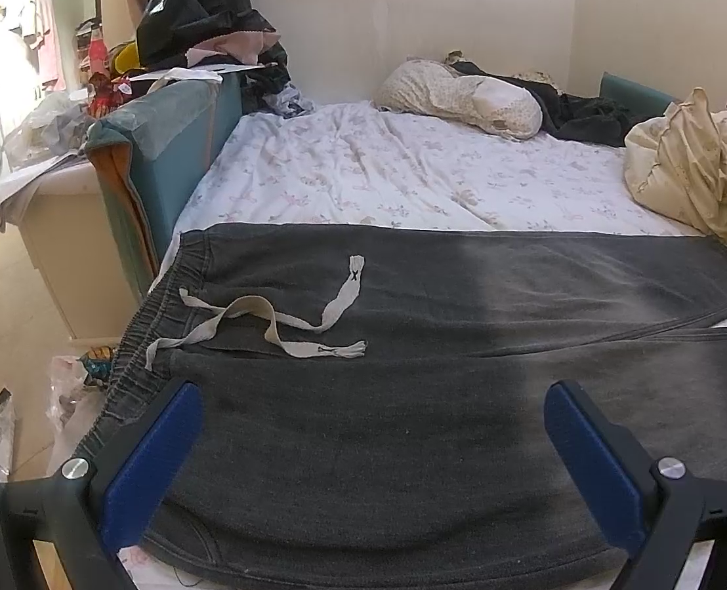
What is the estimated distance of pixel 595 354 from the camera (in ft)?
1.228

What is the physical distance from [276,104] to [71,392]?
1042 mm

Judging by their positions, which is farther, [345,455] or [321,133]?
[321,133]

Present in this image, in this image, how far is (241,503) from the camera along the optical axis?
0.841ft

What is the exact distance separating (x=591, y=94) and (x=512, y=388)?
1684mm

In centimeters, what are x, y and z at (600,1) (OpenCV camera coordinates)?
(101.4, -123.3, 115.0)

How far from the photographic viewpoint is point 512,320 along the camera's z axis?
431mm

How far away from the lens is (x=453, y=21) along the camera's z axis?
1.335 metres

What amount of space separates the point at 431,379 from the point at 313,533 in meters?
0.173

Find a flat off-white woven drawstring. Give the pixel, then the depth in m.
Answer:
(307,349), 0.389 m

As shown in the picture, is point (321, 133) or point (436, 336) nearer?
point (436, 336)

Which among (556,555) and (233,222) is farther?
(233,222)

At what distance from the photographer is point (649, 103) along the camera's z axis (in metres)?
1.041

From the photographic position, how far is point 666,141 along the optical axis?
631mm

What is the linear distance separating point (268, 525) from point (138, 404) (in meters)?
0.154

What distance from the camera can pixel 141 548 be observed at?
215mm

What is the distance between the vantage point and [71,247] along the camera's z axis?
2.129 feet

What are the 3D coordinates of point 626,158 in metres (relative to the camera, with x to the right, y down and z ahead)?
(0.669, -0.338, 0.824)
